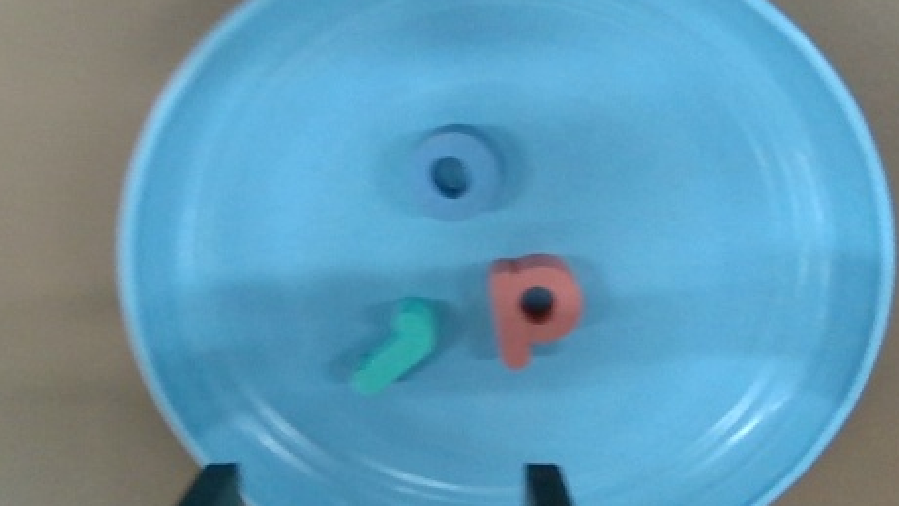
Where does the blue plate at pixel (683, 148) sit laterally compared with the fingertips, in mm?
76 right
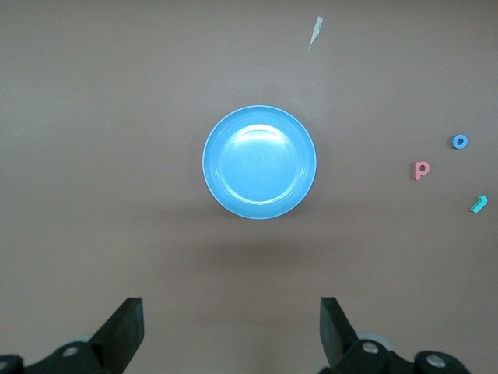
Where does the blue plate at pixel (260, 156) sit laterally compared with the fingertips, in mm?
25 right
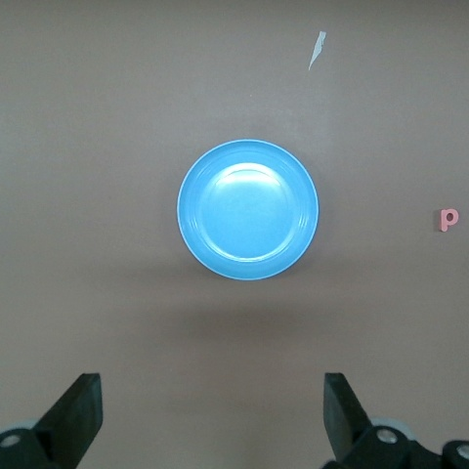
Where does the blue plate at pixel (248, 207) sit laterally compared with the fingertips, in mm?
26 right
